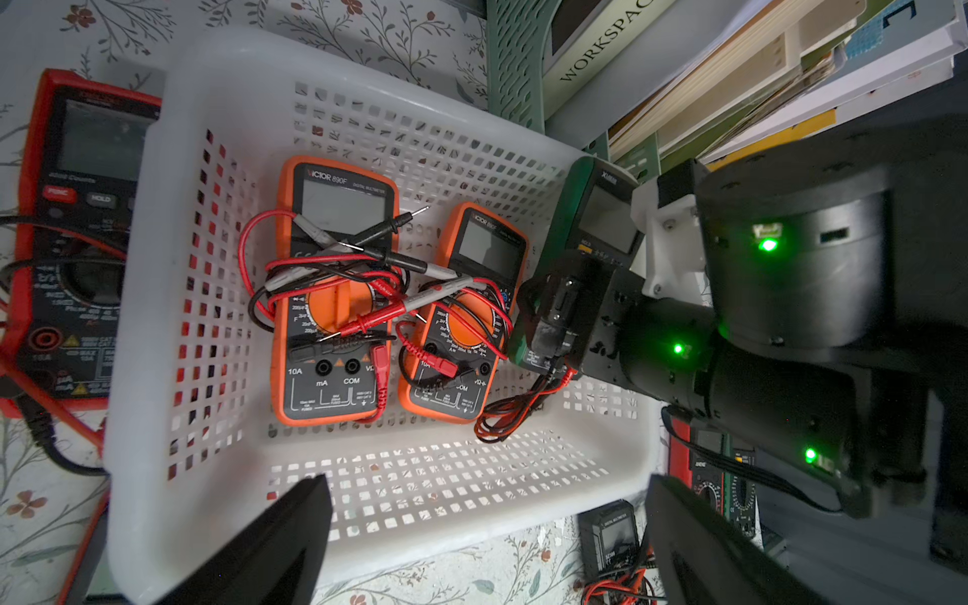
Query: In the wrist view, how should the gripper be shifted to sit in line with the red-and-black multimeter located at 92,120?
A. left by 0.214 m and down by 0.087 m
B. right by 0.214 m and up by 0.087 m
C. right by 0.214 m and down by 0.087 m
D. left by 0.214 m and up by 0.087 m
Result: D
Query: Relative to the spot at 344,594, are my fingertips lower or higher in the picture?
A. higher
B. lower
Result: A
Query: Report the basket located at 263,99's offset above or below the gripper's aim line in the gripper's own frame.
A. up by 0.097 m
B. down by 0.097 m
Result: A
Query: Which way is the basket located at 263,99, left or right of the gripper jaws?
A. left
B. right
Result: A
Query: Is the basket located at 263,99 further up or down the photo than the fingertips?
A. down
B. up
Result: B
